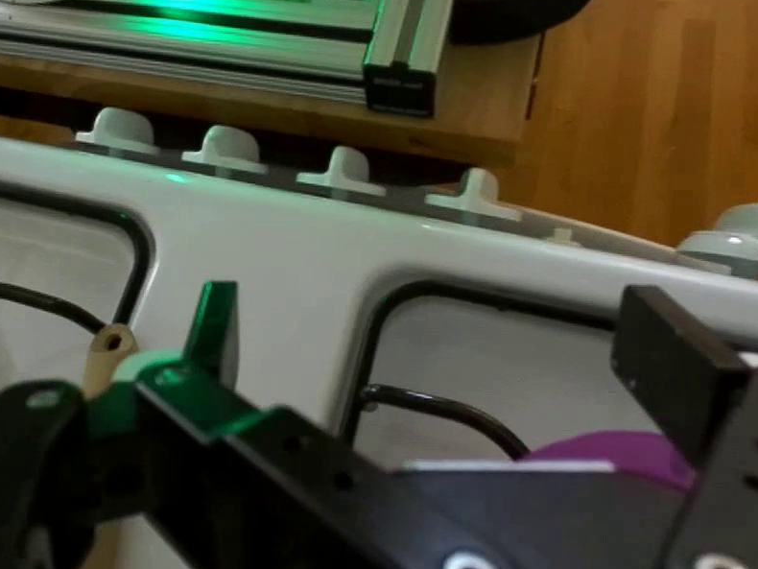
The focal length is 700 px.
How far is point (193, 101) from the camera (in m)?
0.426
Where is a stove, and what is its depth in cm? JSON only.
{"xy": [267, 286], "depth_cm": 31.0}
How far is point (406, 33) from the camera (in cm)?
36.7
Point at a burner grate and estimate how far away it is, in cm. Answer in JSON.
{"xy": [439, 408], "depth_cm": 25.0}
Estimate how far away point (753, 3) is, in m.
1.402
